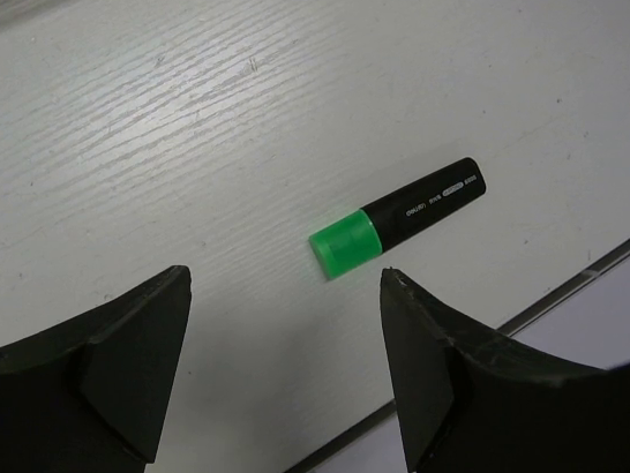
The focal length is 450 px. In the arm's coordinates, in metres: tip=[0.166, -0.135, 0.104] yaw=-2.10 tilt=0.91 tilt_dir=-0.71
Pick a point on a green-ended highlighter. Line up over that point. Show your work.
Green-ended highlighter: pixel (406, 211)
Going straight down, the gripper lands at: (251, 258)
Gap right in the image: about 0.082 m
Gap up in the image: about 0.026 m
Image right, in the arm's axes = (cos(yaw), sin(yaw)) = (cos(-2.10), sin(-2.10)) = (-0.505, -0.863)
Image up, in the arm's axes = (-sin(yaw), cos(yaw)) = (0.863, -0.505)
Move = gap right * image right + gap up * image up = 0.082 * (-0.505, -0.863) + 0.026 * (0.863, -0.505) = (-0.019, -0.084) m
Goal = tip + move = (0.166, -0.135) + (-0.019, -0.084) = (0.147, -0.219) m
Length of the move = sqrt((-0.019)^2 + (-0.084)^2) = 0.086 m
Already lined up (within 0.02 m)? 0.086 >= 0.02, so no
